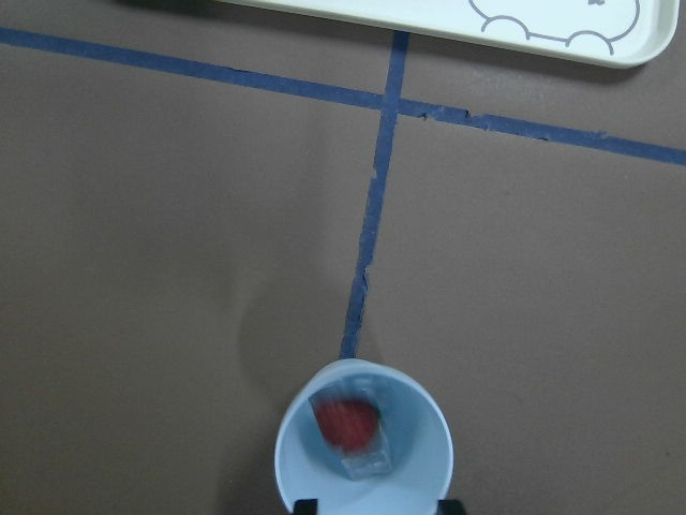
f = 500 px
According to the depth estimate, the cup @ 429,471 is 0.229 m from the camera.
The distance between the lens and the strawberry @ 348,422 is 0.280 m.
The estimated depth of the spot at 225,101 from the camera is 0.304 m.
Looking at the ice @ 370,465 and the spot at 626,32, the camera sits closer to the ice @ 370,465.
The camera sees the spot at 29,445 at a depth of 0.288 m.
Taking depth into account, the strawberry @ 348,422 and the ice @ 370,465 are 0.025 m apart.
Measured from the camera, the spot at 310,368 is 0.297 m away.
